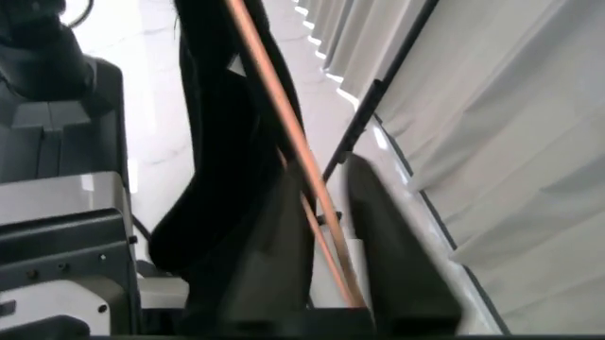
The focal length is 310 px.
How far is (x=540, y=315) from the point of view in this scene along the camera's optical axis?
1.096 meters

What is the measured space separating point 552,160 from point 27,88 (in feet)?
4.435

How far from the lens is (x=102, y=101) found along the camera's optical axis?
0.407m

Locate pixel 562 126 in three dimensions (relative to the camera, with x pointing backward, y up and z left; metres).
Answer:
(-0.985, 0.144, -0.861)

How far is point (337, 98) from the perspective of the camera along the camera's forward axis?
183.7 cm

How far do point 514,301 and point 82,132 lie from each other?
1.474m

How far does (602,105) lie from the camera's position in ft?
2.914

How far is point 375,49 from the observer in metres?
1.638

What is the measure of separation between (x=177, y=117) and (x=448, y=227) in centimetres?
136.5

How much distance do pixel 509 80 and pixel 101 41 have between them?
1.908 meters

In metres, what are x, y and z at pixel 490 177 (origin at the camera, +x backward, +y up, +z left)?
(-1.229, -0.029, -0.772)

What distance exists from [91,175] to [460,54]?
139.0cm

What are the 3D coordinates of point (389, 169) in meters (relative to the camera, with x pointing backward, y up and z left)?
(-1.606, 0.003, -0.472)

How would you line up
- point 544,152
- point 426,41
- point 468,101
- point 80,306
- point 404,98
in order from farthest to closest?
point 404,98, point 426,41, point 468,101, point 544,152, point 80,306

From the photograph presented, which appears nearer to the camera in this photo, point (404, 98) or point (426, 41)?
point (426, 41)

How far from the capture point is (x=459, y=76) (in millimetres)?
1283

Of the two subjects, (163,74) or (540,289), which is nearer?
(540,289)

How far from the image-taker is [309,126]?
1632 millimetres

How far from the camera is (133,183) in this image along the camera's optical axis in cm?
117.6

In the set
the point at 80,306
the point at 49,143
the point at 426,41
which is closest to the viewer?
the point at 80,306

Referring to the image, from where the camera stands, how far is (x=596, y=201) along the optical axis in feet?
3.036

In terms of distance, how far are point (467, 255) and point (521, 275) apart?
7.74 inches

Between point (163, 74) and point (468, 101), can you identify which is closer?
point (468, 101)
